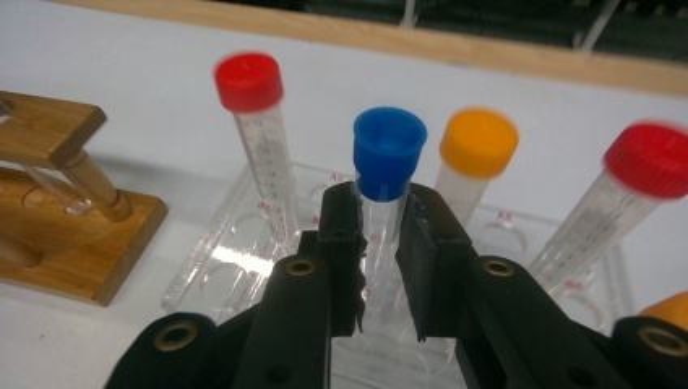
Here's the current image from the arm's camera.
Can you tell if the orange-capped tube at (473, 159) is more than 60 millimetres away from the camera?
Yes
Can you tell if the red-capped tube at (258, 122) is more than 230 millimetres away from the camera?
No
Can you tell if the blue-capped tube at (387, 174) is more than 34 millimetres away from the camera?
Yes
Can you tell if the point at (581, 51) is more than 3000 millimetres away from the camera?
No
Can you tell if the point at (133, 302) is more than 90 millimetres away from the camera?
Yes
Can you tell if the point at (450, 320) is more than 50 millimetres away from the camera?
Yes
